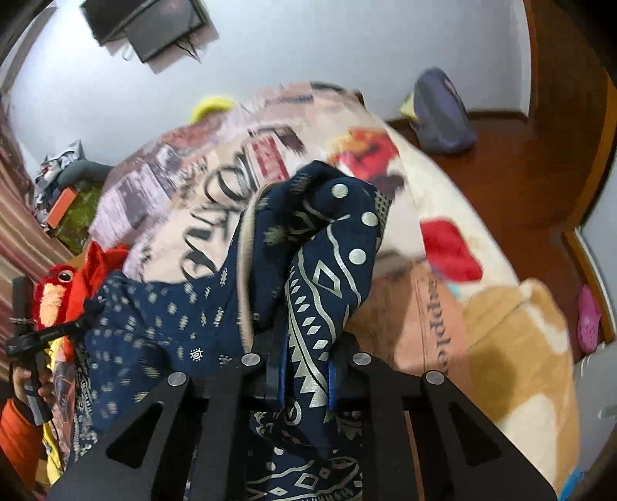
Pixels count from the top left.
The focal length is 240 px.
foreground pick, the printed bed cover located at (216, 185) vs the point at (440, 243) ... the point at (440, 243)
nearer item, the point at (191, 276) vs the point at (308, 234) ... the point at (308, 234)
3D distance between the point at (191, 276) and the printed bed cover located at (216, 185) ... 18.1 cm
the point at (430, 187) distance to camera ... 27.8 cm
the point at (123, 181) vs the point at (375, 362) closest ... the point at (375, 362)
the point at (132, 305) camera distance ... 21.9 cm
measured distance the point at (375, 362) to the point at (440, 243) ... 20.9 cm
